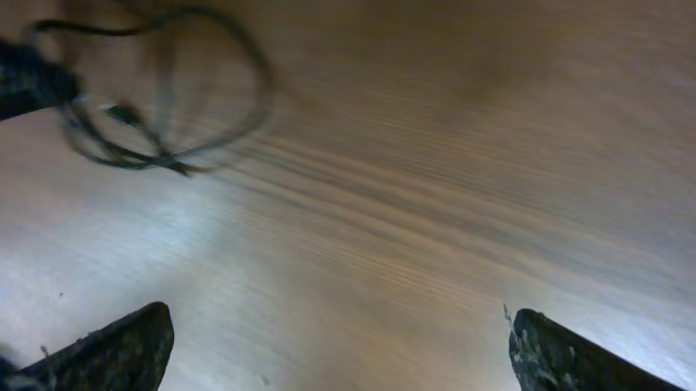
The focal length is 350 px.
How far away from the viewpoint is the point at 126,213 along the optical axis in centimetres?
27.9

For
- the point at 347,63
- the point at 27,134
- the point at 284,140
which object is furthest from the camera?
the point at 27,134

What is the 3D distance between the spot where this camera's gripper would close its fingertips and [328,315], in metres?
0.131

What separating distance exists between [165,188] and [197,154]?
4.3cm

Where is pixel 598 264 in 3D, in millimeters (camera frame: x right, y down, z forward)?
(112, 31, 154)

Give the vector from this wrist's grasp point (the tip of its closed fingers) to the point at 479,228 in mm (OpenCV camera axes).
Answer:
(66, -18, 77)

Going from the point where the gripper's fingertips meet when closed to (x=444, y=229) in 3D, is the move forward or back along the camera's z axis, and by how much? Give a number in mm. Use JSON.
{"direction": "forward", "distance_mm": 84}

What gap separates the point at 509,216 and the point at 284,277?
0.454 feet

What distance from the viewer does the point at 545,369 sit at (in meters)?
0.079

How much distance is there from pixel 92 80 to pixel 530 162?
0.991 feet

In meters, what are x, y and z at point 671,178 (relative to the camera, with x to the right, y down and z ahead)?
(0.130, -0.006, 0.139)

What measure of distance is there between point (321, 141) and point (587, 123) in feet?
0.412

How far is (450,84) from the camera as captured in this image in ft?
0.539

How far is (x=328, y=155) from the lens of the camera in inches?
7.76

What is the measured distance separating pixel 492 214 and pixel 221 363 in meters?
0.228

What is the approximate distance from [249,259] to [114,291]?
161mm

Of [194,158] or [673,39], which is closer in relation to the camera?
[673,39]

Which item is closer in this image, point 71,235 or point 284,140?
point 284,140

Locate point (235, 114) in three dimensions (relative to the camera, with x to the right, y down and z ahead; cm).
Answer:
(-6.7, -4.9, 21.7)

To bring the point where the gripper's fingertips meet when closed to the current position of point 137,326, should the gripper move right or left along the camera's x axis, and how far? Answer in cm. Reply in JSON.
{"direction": "left", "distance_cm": 4.7}

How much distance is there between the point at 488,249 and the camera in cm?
17.2

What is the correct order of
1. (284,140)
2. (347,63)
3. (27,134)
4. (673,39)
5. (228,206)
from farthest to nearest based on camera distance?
(27,134)
(228,206)
(284,140)
(347,63)
(673,39)

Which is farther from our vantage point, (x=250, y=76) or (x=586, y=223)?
(x=250, y=76)

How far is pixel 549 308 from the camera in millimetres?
166

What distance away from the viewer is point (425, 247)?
0.606 ft

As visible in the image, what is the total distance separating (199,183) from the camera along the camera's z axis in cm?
24.1

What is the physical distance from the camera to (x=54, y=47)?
0.898 feet
